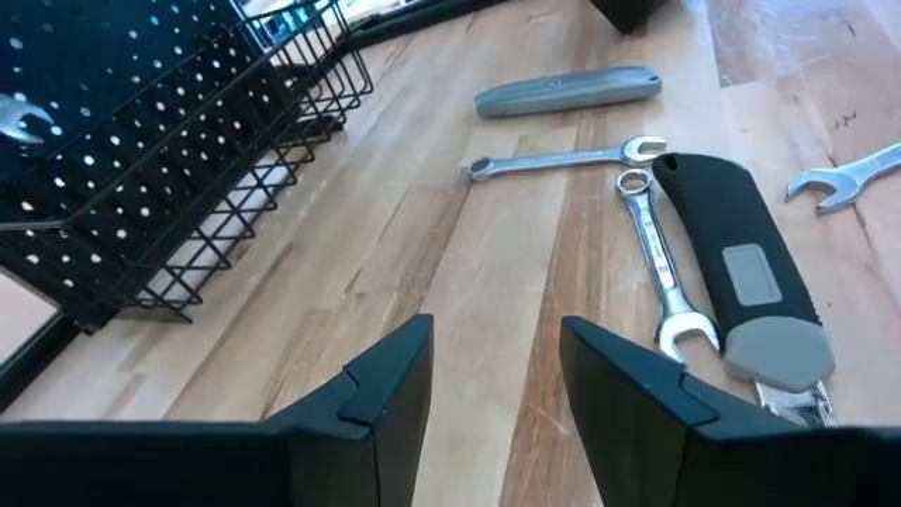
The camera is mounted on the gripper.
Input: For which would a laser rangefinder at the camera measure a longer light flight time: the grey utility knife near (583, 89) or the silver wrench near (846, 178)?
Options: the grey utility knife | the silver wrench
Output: the grey utility knife
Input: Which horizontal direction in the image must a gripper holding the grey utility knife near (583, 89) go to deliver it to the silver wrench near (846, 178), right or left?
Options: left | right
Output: right
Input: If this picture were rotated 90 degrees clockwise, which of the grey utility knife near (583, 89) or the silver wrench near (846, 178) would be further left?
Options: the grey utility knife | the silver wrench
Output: the silver wrench
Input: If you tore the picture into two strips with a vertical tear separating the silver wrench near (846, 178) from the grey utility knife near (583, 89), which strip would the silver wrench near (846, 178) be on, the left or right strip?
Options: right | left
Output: right
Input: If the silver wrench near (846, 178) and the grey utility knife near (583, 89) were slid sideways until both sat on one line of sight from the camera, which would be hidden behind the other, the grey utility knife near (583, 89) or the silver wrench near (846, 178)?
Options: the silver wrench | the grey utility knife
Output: the grey utility knife
